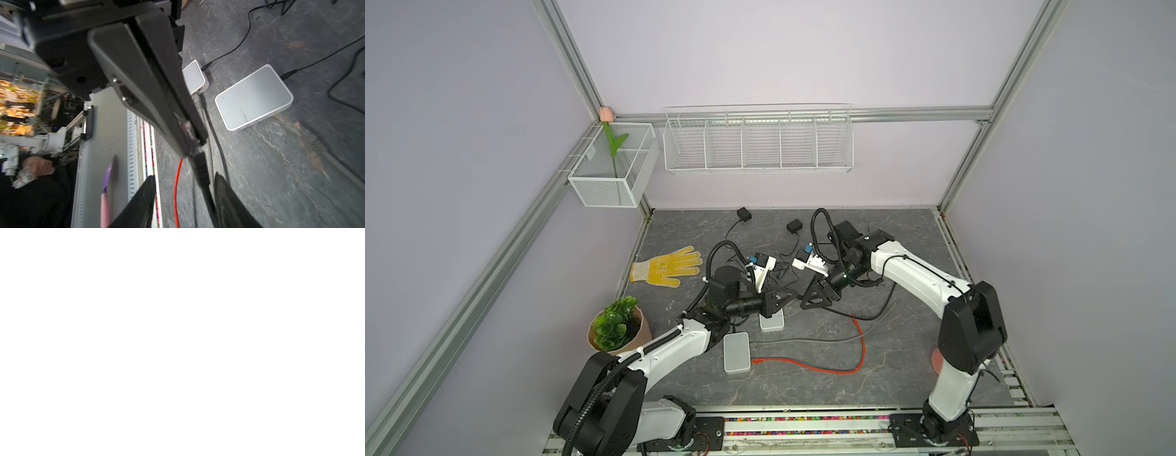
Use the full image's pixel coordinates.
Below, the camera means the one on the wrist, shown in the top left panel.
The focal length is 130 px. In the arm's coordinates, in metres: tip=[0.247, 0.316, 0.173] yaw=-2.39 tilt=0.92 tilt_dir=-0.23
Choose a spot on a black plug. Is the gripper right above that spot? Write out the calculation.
Black plug: pixel (199, 159)
Where the gripper would land: (238, 161)
Error right in the image ≈ 0.021 m (measured in the arm's xy plane; from this camera angle, the point appears left of the landing spot)
Error up in the image ≈ 0.017 m
Image right, in the arm's axes = (cos(yaw), sin(yaw)) = (cos(-2.39), sin(-2.39)) = (-0.731, -0.683)
Image up, in the arm's axes = (-sin(yaw), cos(yaw)) = (0.683, -0.731)
Move = error right * image right + error up * image up = 0.021 * (-0.731, -0.683) + 0.017 * (0.683, -0.731) = (-0.004, -0.027) m
Target = tip + move = (0.247, 0.316) + (-0.004, -0.027) = (0.243, 0.289) m
Distance to move = sqrt((-0.004)^2 + (-0.027)^2) = 0.027 m
Lined up (within 0.02 m)? 0.027 >= 0.02, so no
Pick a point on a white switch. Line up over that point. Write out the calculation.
White switch: pixel (255, 96)
Where the gripper would land: (238, 161)
Error right in the image ≈ 0.041 m
Error up in the image ≈ 0.097 m
Image right, in the arm's axes = (cos(yaw), sin(yaw)) = (cos(-2.39), sin(-2.39)) = (-0.731, -0.683)
Image up, in the arm's axes = (-sin(yaw), cos(yaw)) = (0.683, -0.731)
Move = error right * image right + error up * image up = 0.041 * (-0.731, -0.683) + 0.097 * (0.683, -0.731) = (0.036, -0.099) m
Target = tip + move = (0.247, 0.316) + (0.036, -0.099) = (0.283, 0.217) m
Distance to move = sqrt(0.036^2 + (-0.099)^2) = 0.105 m
Lined up to begin with (within 0.02 m)? 0.105 >= 0.02, so no
